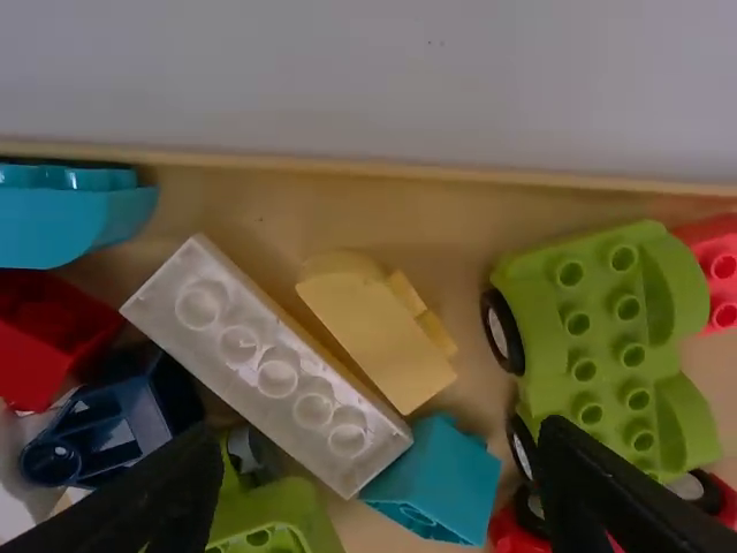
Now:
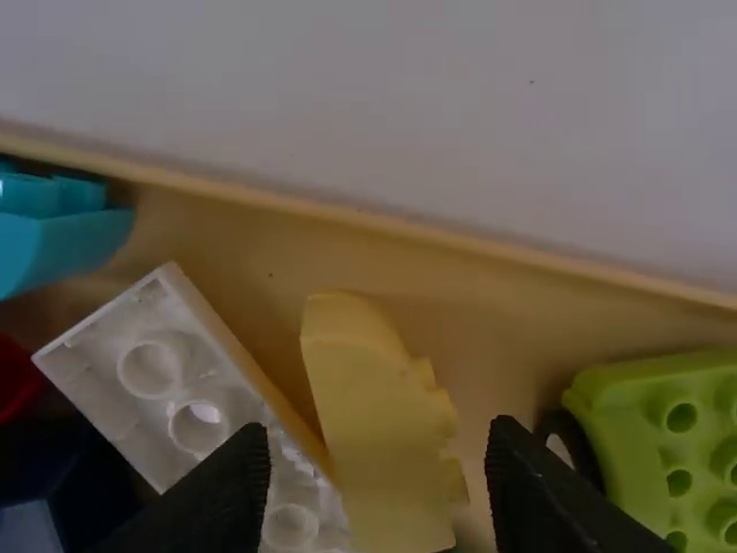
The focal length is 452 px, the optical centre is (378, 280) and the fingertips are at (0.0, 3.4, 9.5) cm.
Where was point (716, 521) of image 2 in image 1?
[615, 349]
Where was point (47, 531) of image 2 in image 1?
[149, 398]
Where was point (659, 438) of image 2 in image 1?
[557, 293]
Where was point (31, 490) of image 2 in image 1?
[134, 372]
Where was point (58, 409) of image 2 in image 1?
[135, 340]
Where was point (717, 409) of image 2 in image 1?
[601, 264]
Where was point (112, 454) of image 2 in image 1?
[182, 371]
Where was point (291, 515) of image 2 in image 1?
[315, 402]
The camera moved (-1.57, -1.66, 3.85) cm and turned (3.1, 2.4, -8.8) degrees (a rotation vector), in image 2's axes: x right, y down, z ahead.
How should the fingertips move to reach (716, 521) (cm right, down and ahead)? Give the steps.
Match in image 1: (615, 349)
Lens distortion: small
Without the rotation = (615, 349) rotated by (-3.1, -2.4, 8.8) degrees = (579, 406)
Disparity in x = 579 - 716 = -137 px
Pixels from centre = 579 - 378 = 201 px
Depth = (focal length · move right - pixels from centre · move ahead) / disparity = (452 · (-1.57) - 201 · 3.85) / (-137) = (-709.64 - 773.85) / (-137) = -1483.49 / (-137) = 10.8 cm
Right of the camera = (x - centre x) · depth / focal length = (716 - 378) · 10.8 / 452 = 8.1 cm
Down from the camera = (y - centre y) · depth / focal length = (521 - 280) · 10.8 / 452 = 5.8 cm
Offset = (right, down, depth) - fingertips = (8.1, 5.8, 10.8) - (0.0, 3.4, 9.5) = (8.1, 2.4, 1.3) cm
Is that point where the fingertips would close? no
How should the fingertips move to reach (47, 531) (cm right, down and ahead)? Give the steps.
Match in image 1: (149, 398)
Lens distortion: small
Without the rotation = (149, 398) rotated by (-3.1, -2.4, 8.8) degrees = (103, 388)
Disparity in y = 388 - 531 = -143 px
Pixels from centre = 388 - 280 = 108 px
Depth = (focal length · move down - pixels from centre · move ahead) / disparity = (452 · (-1.66) - 108 · 3.85) / (-143) = (-750.32 - 415.8) / (-143) = -1166.12 / (-143) = 8.2 cm
Right of the camera = (x - centre x) · depth / focal length = (47 - 378) · 8.2 / 452 = -6.0 cm
Down from the camera = (y - centre y) · depth / focal length = (531 - 280) · 8.2 / 452 = 4.6 cm
Offset = (right, down, depth) - fingertips = (-6.0, 4.6, 8.2) - (0.0, 3.4, 9.5) = (-6.0, 1.2, -1.3) cm
Is that point where the fingertips would close? no
